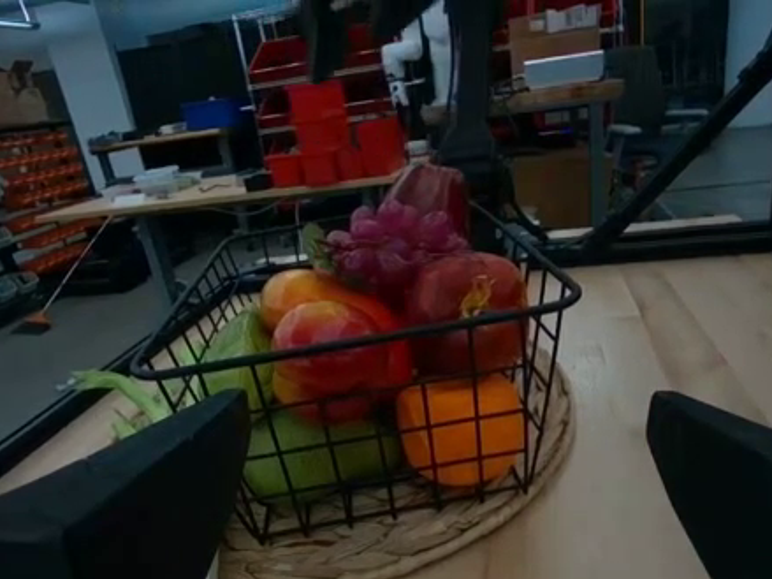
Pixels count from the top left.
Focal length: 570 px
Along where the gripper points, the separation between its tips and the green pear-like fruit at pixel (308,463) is eighteen centimetres.
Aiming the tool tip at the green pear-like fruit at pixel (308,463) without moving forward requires seven centimetres to the left and thirteen centimetres down.
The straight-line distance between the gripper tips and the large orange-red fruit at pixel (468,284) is twenty-two centimetres.
